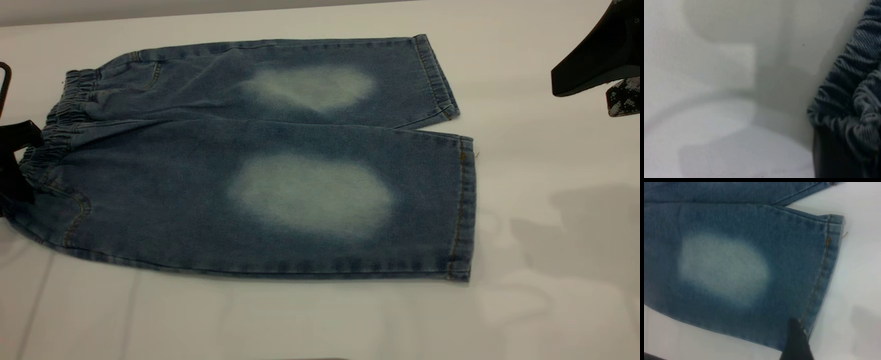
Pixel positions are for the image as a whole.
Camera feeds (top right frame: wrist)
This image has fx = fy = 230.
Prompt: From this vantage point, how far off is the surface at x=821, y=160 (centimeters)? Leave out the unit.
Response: 9.4

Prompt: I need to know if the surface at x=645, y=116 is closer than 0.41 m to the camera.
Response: Yes.

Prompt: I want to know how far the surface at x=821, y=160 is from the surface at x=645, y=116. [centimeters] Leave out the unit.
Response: 16.7

